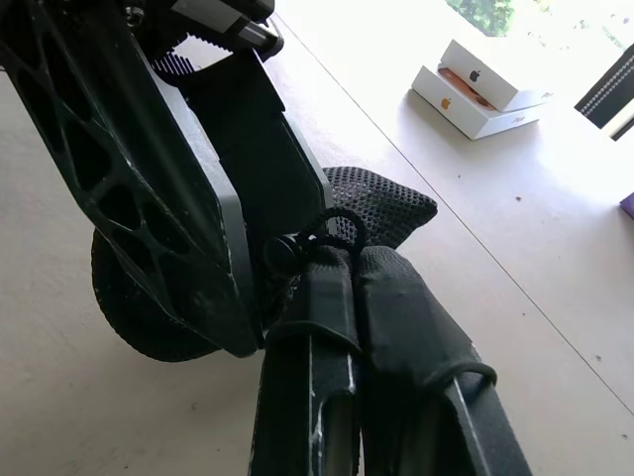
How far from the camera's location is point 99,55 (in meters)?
0.07

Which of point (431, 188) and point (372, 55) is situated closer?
point (431, 188)

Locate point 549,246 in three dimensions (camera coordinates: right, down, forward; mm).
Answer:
(189, 5, 308)

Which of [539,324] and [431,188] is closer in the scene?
[539,324]

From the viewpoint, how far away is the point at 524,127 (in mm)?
436

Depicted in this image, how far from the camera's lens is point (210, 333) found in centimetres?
8.7

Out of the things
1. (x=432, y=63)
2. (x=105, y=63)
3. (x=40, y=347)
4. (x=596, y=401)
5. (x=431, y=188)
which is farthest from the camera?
(x=432, y=63)

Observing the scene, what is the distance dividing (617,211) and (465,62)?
21.0 cm

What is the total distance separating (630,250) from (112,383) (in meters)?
0.41

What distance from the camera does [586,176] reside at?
1.345 feet

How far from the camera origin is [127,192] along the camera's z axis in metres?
0.08

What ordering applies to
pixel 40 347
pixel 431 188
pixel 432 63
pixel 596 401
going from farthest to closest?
pixel 432 63 > pixel 431 188 > pixel 596 401 > pixel 40 347

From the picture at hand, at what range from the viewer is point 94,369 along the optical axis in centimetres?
16.1

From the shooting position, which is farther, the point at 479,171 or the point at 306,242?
the point at 479,171

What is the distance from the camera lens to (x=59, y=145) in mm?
80

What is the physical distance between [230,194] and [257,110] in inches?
2.12

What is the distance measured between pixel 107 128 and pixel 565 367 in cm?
27.0

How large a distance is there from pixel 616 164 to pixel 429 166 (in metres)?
0.29

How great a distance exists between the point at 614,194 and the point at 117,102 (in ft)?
1.57

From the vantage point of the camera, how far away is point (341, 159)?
29.8 cm

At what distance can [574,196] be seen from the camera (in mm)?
371

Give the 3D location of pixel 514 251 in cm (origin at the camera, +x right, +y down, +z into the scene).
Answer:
(15.2, 0.8, 29.1)

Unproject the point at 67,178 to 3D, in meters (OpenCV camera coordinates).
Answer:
(-0.050, -0.013, 0.080)
